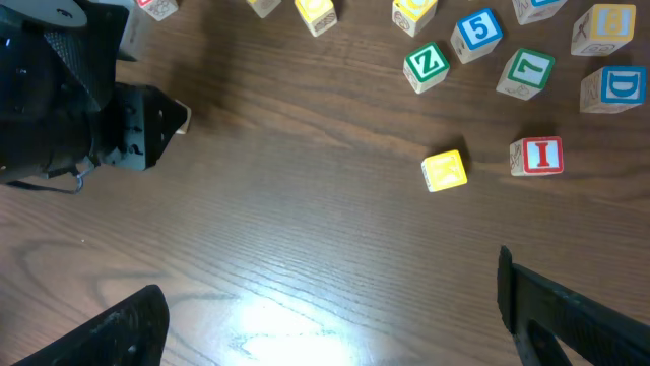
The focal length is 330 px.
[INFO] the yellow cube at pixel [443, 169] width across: 1.3in
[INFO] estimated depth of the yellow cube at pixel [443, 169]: 11.3in
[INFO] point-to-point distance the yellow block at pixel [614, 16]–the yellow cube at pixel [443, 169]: 7.3in
